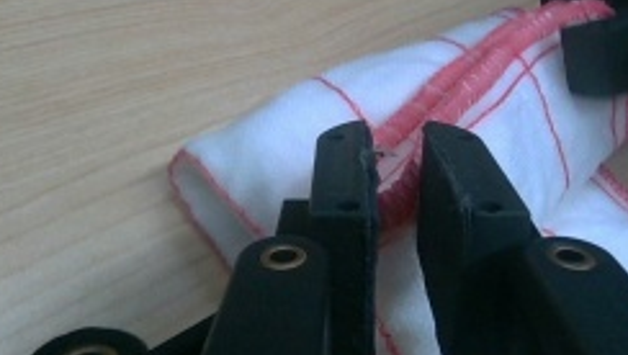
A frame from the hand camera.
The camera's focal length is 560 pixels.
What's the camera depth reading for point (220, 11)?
20.7 centimeters
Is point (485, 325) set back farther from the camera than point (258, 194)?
No
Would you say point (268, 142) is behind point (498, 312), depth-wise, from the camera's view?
Yes
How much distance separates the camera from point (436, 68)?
16.7 centimeters
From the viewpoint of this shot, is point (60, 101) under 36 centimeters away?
Yes
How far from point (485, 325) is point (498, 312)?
0.2 centimeters
